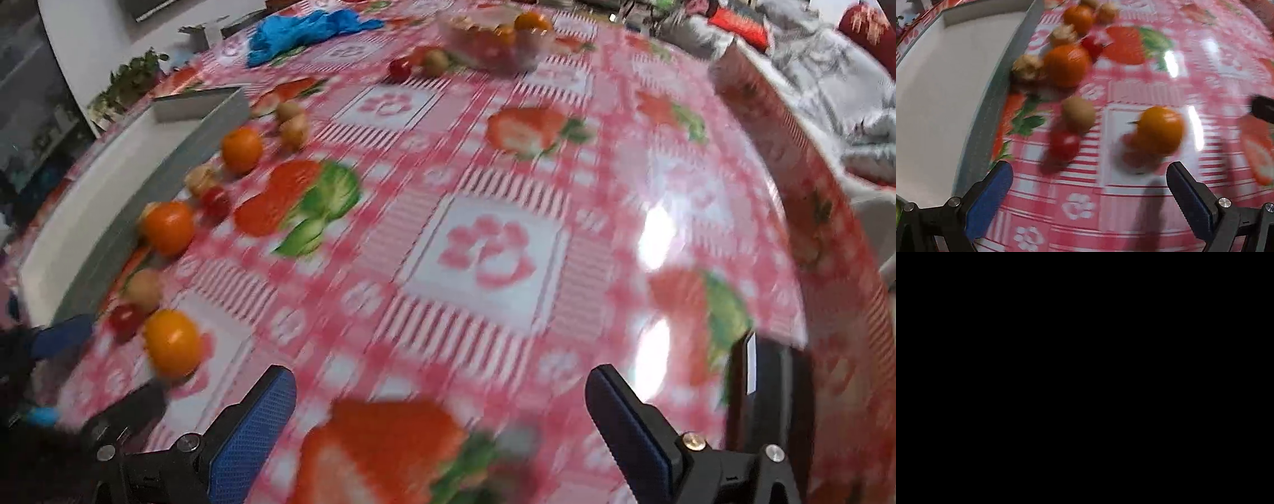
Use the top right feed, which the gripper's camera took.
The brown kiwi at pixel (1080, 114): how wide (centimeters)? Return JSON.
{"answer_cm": 2.3}
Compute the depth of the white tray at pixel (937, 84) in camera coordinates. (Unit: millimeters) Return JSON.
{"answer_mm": 169}
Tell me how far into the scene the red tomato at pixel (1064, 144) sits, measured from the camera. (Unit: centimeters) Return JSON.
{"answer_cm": 11.6}
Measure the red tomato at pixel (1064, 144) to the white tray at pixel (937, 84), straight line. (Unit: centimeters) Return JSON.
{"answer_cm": 18.4}
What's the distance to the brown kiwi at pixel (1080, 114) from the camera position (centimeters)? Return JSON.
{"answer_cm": 12.3}
